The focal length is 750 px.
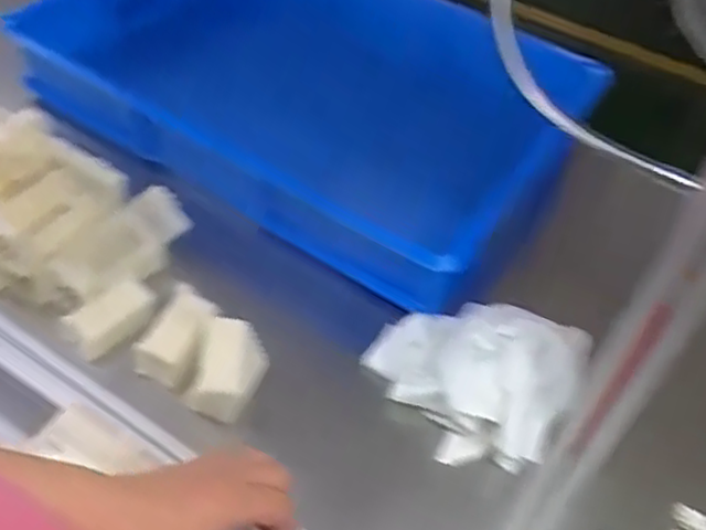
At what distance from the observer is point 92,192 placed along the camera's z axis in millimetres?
744

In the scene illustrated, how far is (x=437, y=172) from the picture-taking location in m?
1.098

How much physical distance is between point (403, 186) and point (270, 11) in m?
0.347

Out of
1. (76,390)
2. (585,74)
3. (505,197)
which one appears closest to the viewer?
(76,390)

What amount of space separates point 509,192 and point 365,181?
244 millimetres

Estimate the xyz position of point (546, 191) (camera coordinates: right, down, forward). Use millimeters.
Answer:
(251, -95, 974)

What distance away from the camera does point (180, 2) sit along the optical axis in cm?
123.6

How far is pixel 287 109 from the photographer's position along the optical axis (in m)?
1.205

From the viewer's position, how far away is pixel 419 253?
676mm

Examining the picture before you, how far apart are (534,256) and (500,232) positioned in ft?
0.205

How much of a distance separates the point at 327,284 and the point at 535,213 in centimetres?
35.0

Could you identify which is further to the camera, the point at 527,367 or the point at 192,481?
the point at 527,367

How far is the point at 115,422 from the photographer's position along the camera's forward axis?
0.506m

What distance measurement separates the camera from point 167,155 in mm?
819

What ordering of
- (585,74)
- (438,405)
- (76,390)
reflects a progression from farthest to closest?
(585,74) → (438,405) → (76,390)

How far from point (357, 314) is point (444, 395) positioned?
16.0 cm

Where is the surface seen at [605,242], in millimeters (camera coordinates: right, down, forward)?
(306, -27, 910)

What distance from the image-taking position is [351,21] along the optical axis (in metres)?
1.098

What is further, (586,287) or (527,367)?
(586,287)

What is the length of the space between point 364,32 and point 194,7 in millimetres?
326

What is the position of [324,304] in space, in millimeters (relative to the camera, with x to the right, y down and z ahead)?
(-30, 42, 805)

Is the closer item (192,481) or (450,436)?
(192,481)

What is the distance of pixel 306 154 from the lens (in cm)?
120.8
